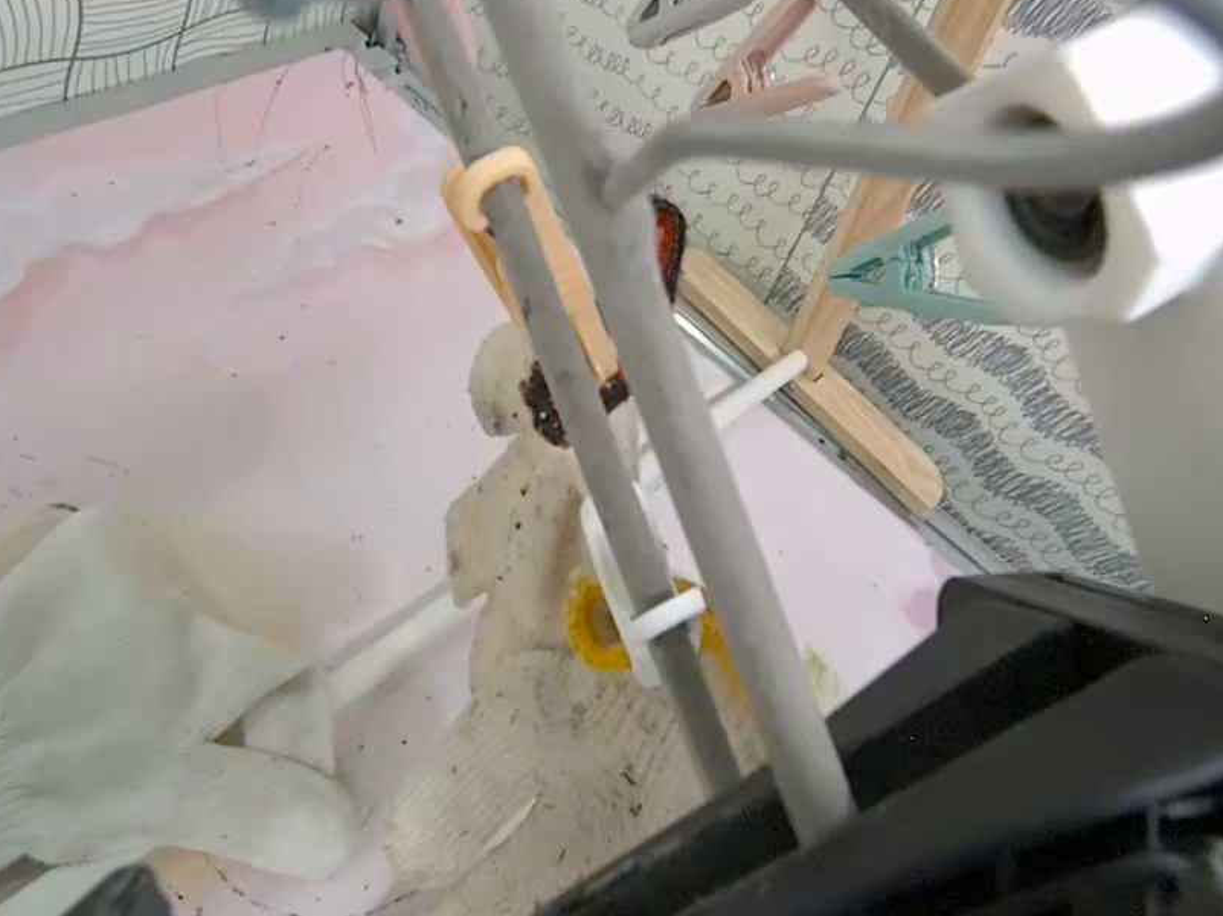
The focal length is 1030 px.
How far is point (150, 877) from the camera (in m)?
0.093
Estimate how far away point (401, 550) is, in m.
0.448
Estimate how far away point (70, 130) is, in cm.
55.5
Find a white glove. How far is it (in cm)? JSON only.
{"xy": [44, 744], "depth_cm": 32.0}
